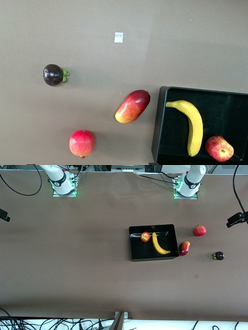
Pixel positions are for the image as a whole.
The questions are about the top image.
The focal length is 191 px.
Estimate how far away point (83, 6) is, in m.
0.551
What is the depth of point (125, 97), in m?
0.592
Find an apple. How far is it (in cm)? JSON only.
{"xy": [219, 148], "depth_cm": 54.9}
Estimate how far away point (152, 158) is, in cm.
62.6
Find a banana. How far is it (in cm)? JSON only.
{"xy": [192, 126], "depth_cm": 56.5}
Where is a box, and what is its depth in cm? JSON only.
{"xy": [240, 113], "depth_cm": 59.3}
